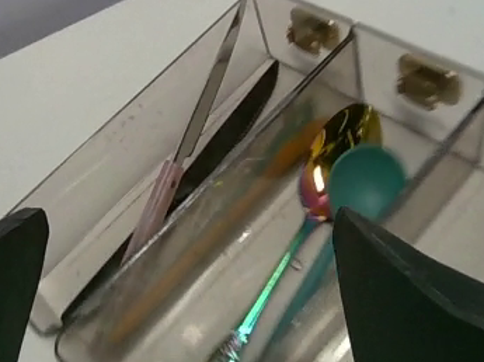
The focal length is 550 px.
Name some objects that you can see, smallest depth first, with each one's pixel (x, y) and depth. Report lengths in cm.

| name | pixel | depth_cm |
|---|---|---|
| teal spoon | [366, 180] | 28.5 |
| knife | [239, 124] | 35.8 |

